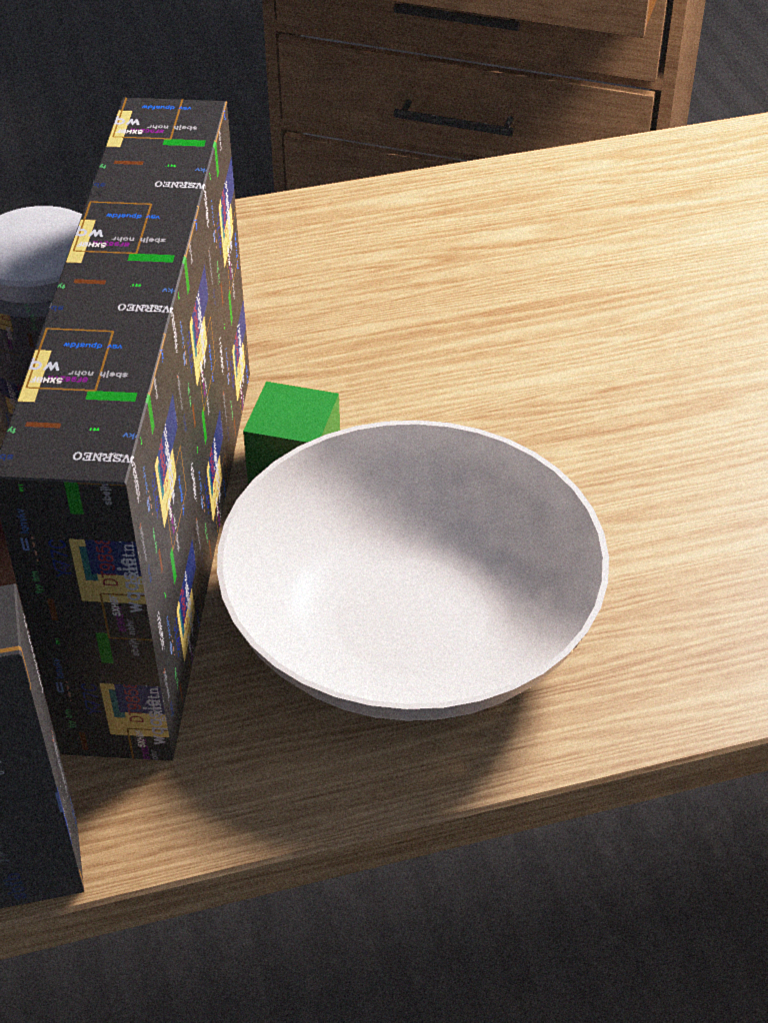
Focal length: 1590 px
the bowl near column 412, row 568 camera range	85.6 cm
estimated depth of pixel column 52, row 700	74.5 cm
which farther pixel column 653, row 35 vs the box near column 131, row 433	Pixel column 653, row 35
